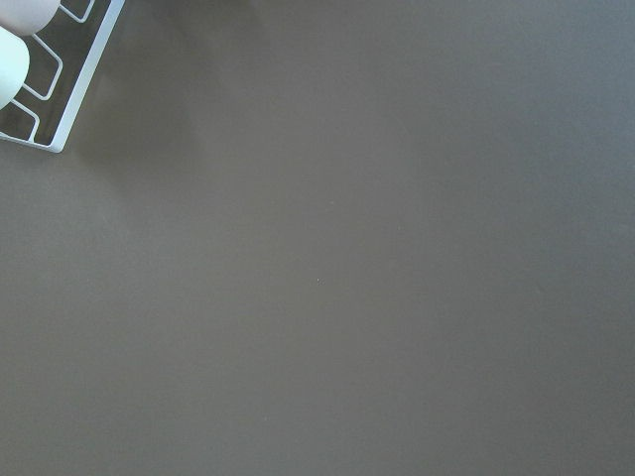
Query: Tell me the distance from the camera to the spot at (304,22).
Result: approx. 16.2 inches
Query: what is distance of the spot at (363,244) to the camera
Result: approx. 14.3 inches
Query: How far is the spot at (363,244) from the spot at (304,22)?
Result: approx. 8.2 inches
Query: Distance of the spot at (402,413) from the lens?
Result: approx. 13.1 inches
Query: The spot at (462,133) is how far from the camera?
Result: approx. 14.5 inches
